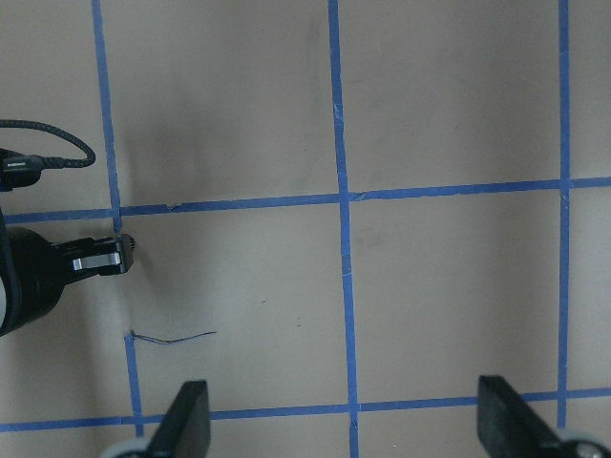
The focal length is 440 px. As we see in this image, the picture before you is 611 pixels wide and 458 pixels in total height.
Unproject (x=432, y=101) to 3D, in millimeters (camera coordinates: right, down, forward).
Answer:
(132, -134, 466)

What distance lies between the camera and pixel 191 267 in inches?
19.15

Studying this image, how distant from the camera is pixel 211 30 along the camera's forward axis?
0.46m

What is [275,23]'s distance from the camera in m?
0.46

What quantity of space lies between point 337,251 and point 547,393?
0.29 meters

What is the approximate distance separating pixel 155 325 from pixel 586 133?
0.51 meters

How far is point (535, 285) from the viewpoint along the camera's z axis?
48.9cm

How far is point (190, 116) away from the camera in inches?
18.39

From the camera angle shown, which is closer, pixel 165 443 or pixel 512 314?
pixel 165 443

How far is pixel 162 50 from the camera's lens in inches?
18.06

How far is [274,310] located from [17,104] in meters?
0.35

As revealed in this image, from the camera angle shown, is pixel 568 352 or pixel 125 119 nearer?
pixel 125 119

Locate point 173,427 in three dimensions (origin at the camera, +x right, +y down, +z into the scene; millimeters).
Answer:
(-35, 52, 116)

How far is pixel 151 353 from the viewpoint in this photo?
1.634ft

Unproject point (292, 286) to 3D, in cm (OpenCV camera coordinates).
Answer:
(-1.6, 6.4, 48.9)

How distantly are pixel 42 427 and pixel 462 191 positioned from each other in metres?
0.55

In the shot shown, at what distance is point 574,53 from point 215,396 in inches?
21.10

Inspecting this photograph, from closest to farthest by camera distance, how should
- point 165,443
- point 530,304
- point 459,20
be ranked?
1. point 165,443
2. point 459,20
3. point 530,304

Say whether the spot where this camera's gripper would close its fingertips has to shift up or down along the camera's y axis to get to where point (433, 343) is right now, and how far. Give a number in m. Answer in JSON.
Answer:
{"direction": "down", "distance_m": 0.071}

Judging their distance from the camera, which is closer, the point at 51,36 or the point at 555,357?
the point at 51,36

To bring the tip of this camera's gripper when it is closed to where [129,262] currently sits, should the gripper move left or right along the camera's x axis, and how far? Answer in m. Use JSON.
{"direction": "left", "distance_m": 0.167}

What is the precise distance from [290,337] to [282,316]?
2.6 cm

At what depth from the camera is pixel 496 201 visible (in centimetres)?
47.9

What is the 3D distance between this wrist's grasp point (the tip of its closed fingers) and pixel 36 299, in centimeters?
25.5

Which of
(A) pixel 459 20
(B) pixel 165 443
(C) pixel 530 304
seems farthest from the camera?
(C) pixel 530 304

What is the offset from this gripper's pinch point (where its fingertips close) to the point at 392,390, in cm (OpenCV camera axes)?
(8.5, 12.6, 34.4)

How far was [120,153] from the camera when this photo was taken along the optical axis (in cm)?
47.2
